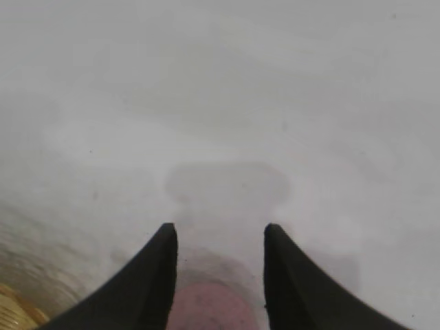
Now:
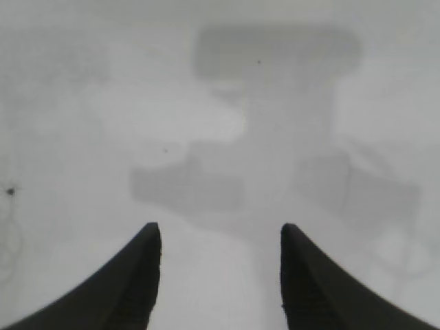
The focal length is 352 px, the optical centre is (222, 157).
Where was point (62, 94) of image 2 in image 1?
[134, 172]
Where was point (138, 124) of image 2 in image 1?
[225, 247]
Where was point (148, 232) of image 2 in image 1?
on the gripper
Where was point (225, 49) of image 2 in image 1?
[362, 189]
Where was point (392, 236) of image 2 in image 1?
out of view
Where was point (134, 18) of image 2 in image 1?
[256, 107]
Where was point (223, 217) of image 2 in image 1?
out of view
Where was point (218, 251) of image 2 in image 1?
out of view
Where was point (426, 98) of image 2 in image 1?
out of view
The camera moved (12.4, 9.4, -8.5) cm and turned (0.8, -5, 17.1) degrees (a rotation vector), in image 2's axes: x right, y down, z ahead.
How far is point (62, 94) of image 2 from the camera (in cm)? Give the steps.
Same point in image 1: (134, 172)
Lens distortion: small
With the camera's turn undone = (134, 172) rotated by (-0.8, 5, -17.1) degrees = (174, 197)
Disparity in x = 174 - 62 = 112 px
Pixels from centre = 174 - 222 = -48 px
Depth = (focal length * move right - pixels from centre * move ahead) / disparity = (352 * 12.4 - (-48) * (-8.5)) / 112 = (4364.8 - 408) / 112 = 3956.8 / 112 = 35.3 cm
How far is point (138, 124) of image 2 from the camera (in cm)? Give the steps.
Same point in image 1: (225, 247)
Lens distortion: small
With the camera's turn undone = (225, 247) rotated by (-0.8, 5, -17.1) degrees = (283, 243)
Disparity in x = 283 - 138 = 145 px
Pixels from centre = 283 - 222 = 61 px
Depth = (focal length * move right - pixels from centre * move ahead) / disparity = (352 * 12.4 - 61 * (-8.5)) / 145 = (4364.8 - (-518.5)) / 145 = 4883.3 / 145 = 33.7 cm
